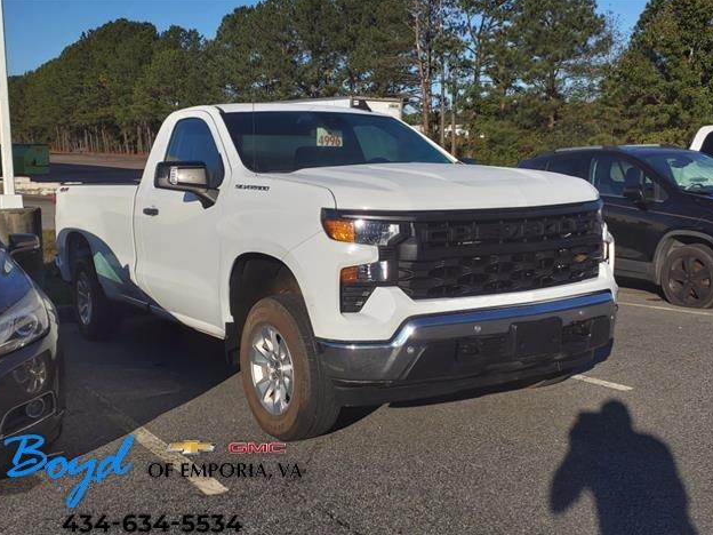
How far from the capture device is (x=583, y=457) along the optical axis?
4.12 metres

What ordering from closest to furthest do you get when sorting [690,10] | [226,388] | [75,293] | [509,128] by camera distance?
[226,388]
[75,293]
[690,10]
[509,128]

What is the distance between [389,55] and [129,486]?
4650cm

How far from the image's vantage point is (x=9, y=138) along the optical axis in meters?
9.83

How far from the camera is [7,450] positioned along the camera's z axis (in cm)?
339

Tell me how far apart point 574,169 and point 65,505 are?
24.2ft

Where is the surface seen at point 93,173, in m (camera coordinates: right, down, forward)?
(-14.86, -5.32, 43.54)

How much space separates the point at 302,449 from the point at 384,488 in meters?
0.68

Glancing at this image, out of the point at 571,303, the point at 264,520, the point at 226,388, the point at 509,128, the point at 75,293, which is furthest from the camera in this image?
the point at 509,128

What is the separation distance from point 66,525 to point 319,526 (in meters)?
1.14

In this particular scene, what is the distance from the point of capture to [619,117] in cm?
3143

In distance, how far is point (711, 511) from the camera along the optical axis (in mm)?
3492

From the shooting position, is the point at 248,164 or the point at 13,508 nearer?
the point at 13,508

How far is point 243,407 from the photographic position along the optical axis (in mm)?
5025

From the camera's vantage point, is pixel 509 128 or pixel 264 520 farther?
pixel 509 128

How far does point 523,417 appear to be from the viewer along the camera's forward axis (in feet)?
15.6

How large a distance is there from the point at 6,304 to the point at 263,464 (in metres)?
1.52

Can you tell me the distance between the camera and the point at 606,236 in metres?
4.64

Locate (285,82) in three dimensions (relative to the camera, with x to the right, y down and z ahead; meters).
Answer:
(-5.24, -13.53, 56.67)

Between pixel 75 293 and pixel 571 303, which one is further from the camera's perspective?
pixel 75 293

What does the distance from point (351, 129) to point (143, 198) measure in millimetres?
1644

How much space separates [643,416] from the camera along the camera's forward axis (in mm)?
4763

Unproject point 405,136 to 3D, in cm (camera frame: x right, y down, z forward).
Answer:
(36, -98, 581)
